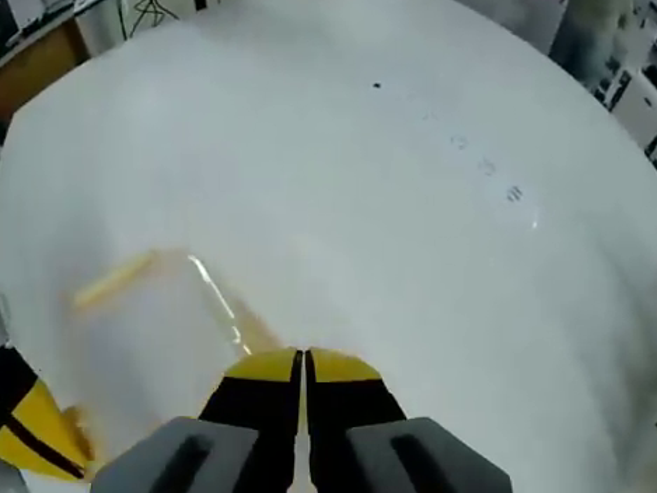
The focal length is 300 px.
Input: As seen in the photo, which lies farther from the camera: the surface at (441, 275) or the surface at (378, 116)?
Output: surface at (378, 116)
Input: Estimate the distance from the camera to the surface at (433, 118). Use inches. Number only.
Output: 12.2
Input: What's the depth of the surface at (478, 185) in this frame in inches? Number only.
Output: 10.6
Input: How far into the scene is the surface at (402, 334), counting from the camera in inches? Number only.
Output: 8.0
